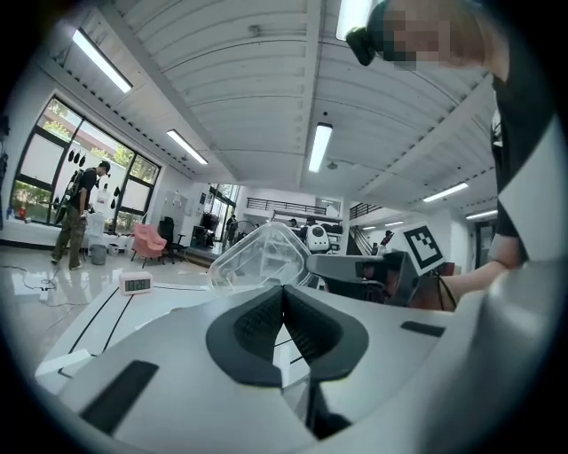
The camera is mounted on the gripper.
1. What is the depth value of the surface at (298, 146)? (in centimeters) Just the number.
224.4
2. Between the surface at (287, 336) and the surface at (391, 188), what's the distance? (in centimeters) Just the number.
403.4
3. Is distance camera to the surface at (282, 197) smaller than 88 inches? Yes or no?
no
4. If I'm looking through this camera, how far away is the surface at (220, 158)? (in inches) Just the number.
111.3
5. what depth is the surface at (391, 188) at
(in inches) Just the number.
113.5
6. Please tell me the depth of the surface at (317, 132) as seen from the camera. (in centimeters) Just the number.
150.9
